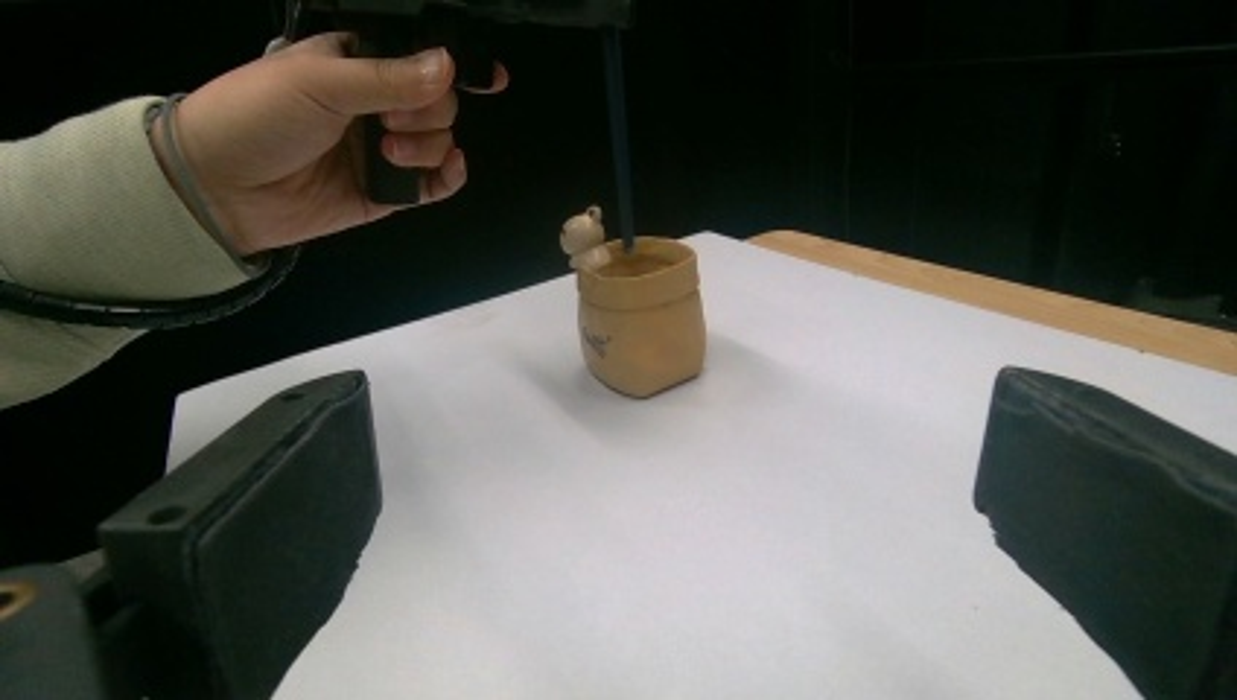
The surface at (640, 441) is zero inches above the tabletop.
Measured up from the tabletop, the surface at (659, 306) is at two inches.
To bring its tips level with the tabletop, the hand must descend five inches.
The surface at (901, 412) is zero inches above the tabletop.
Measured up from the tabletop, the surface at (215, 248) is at five inches.
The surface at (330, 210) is five inches above the tabletop.
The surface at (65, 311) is five inches above the tabletop.
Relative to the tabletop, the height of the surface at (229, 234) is five inches.
